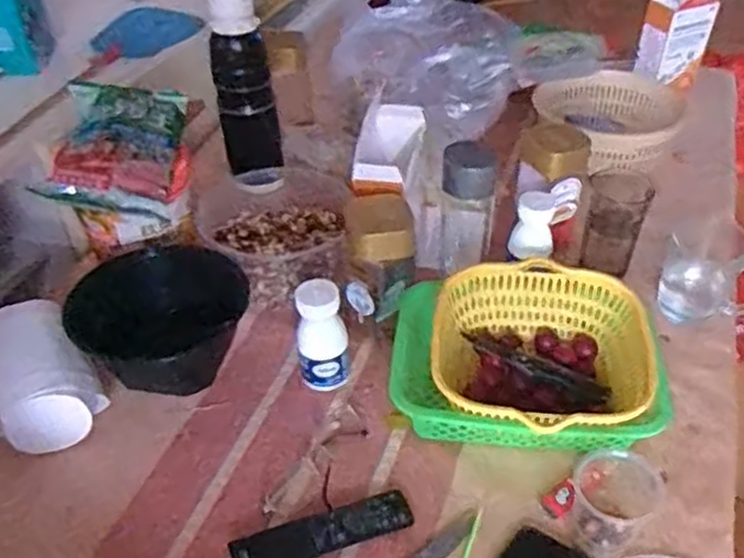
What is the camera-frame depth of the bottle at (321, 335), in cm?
70.2
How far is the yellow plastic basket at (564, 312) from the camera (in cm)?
70.2
